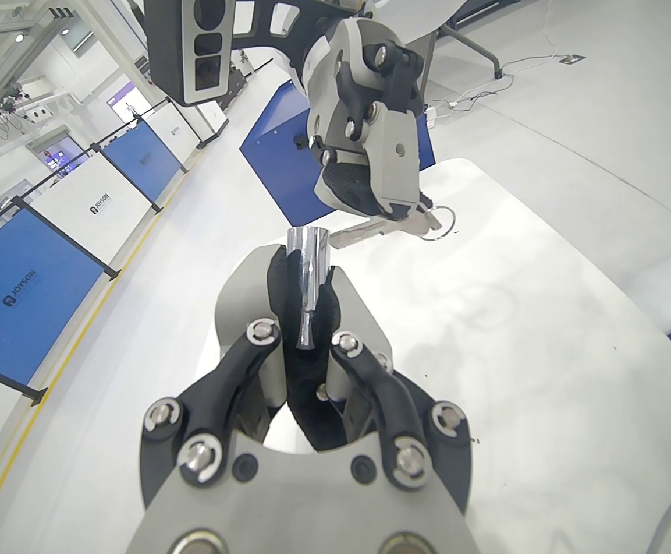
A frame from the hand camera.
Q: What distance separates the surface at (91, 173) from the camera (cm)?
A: 317.0 centimetres
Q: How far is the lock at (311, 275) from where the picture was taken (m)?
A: 0.111 metres
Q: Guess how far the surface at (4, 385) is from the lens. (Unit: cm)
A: 185.7 centimetres
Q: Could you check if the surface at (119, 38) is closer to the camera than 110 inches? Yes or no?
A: No
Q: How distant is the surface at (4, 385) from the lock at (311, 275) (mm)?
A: 3362 millimetres
